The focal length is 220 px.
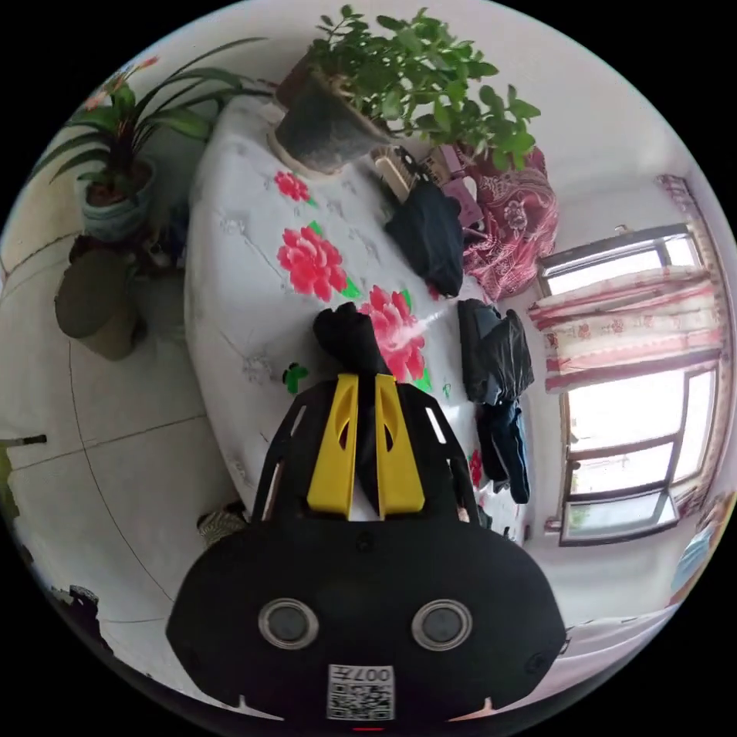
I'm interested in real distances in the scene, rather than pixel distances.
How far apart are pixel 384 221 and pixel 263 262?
0.37 m

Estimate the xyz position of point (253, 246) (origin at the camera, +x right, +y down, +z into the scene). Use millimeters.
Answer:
(-142, -151, 223)

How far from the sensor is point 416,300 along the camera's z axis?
486 millimetres

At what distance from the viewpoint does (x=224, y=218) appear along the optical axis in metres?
0.20

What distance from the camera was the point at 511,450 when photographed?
57.6cm

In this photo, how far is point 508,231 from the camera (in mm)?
677

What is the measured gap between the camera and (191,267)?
18.9cm

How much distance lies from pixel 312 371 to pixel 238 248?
0.580 ft

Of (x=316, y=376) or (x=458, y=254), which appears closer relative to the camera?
(x=316, y=376)

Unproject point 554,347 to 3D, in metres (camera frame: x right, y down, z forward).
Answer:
(1.446, -0.170, 1.309)

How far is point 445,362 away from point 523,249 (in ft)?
2.59

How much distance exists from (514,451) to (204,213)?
900 millimetres

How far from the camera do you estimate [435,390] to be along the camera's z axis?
47.3cm

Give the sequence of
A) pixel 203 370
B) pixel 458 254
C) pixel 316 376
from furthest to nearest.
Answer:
pixel 458 254 > pixel 316 376 > pixel 203 370

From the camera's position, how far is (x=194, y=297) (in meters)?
0.19

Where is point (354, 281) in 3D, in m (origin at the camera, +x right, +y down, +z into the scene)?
(-0.024, -0.147, 0.349)

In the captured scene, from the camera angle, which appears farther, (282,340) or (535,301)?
(535,301)

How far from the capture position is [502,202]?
603 millimetres

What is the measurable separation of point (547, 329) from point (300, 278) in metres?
1.84

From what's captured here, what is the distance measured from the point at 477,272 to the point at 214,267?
3.384 ft

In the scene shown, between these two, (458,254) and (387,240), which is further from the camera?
(458,254)

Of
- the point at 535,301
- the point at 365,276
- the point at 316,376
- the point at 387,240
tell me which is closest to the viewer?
the point at 316,376

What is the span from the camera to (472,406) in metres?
0.64
